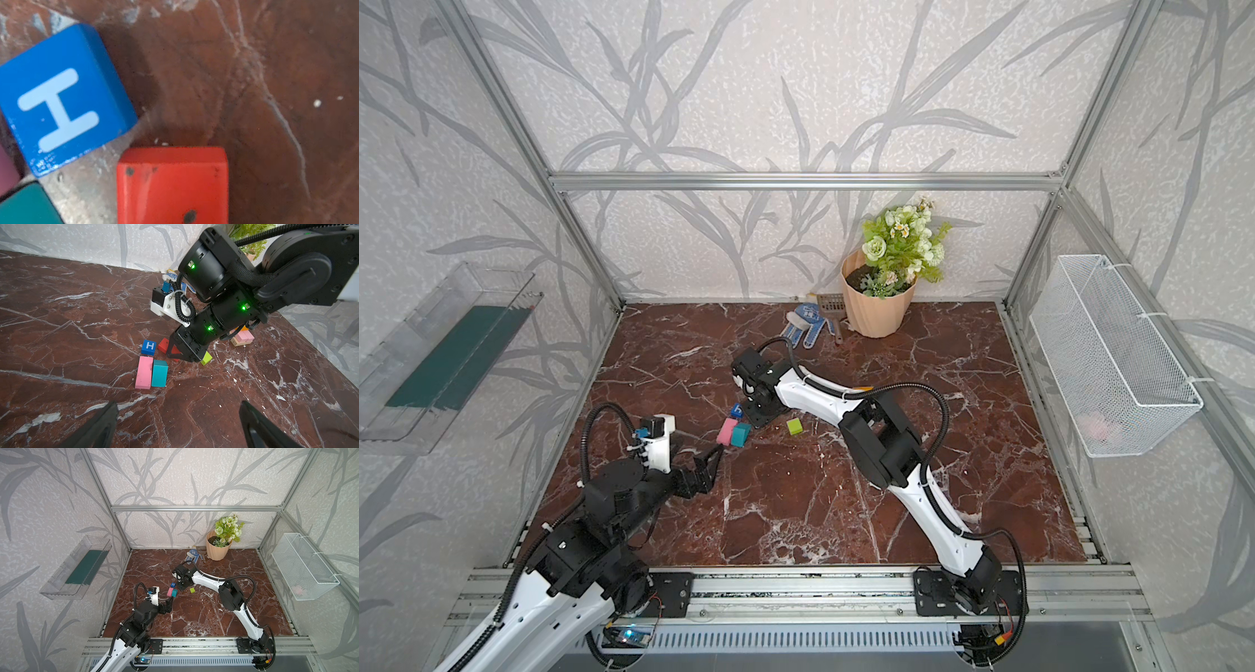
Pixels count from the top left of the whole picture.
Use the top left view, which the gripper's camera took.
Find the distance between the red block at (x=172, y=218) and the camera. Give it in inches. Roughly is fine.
3 in, roughly.

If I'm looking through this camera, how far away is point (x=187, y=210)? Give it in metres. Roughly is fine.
0.08 m or so.

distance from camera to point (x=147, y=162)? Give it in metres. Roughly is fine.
Roughly 0.08 m.

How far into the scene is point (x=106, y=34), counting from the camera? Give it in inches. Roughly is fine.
Depth: 4 in.

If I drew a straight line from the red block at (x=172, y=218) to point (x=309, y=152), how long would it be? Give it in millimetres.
Just about 44 mm.

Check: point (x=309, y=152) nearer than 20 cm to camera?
yes

